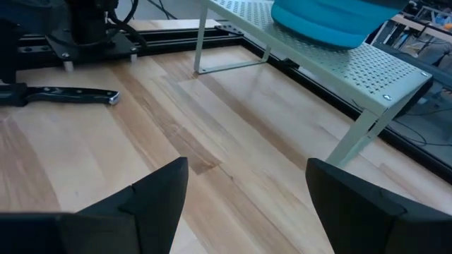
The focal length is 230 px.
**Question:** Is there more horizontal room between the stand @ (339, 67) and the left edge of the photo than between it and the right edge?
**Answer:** yes

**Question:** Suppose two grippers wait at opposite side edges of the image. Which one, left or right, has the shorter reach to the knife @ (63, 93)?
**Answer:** left

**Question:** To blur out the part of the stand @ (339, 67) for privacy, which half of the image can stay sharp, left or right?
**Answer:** left

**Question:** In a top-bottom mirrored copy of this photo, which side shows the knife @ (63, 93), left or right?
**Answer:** left

